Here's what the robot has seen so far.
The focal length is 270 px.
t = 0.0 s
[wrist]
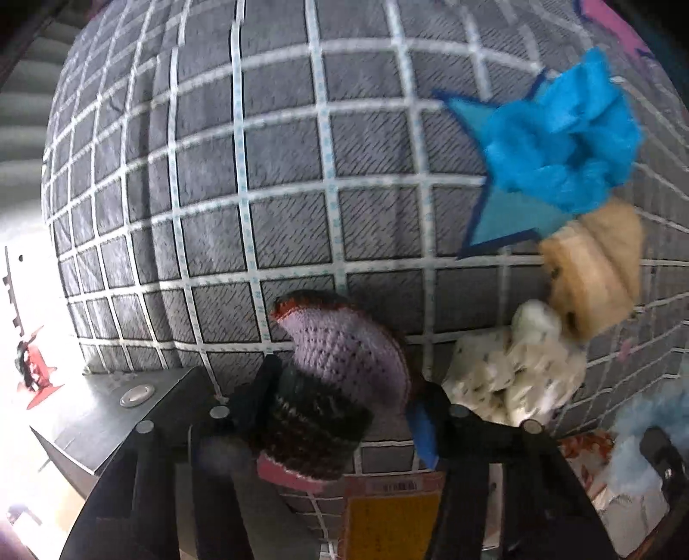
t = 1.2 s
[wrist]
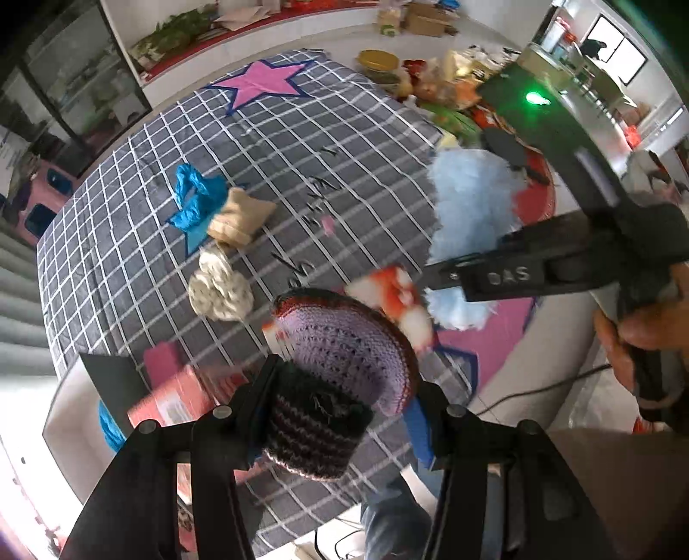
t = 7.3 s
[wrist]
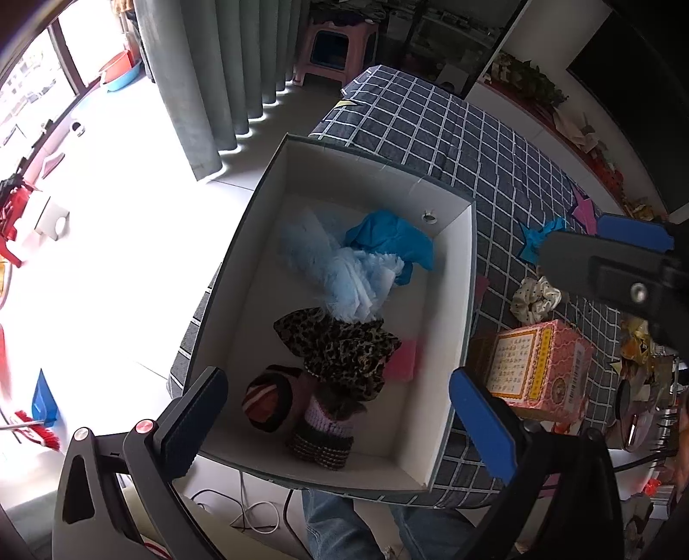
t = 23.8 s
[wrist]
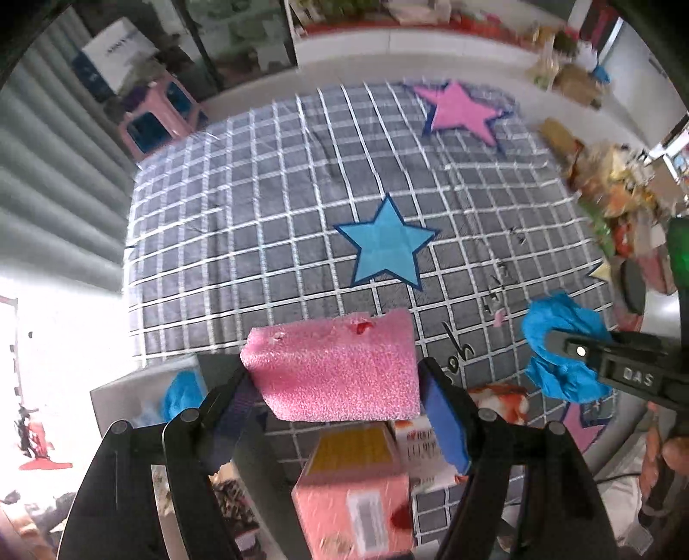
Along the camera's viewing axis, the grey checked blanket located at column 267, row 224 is 0.335 m out.
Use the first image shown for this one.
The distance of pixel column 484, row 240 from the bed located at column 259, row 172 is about 0.098 m.
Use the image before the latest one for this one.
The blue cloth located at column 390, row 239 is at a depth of 0.248 m.
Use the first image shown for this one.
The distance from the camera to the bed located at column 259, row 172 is 0.097 m.
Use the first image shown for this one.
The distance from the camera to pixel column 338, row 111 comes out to 0.088 m.
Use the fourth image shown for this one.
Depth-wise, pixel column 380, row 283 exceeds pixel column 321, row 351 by 0.221 m.
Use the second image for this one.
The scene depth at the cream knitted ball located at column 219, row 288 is 0.262 m.
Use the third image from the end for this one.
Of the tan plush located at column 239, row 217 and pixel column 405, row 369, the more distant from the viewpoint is the tan plush located at column 239, row 217.
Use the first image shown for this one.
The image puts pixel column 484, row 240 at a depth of 0.099 m.
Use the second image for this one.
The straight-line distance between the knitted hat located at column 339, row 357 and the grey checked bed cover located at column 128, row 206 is 0.453 m.
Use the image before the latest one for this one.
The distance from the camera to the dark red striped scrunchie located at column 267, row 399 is 0.213 m.
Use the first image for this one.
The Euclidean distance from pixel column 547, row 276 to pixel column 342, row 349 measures 0.106 m.
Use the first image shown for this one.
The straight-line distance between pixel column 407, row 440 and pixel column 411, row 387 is 0.073 m.
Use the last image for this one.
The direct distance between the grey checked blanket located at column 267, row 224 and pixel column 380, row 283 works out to 0.166 m.
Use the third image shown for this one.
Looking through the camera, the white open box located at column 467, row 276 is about 0.220 m away.
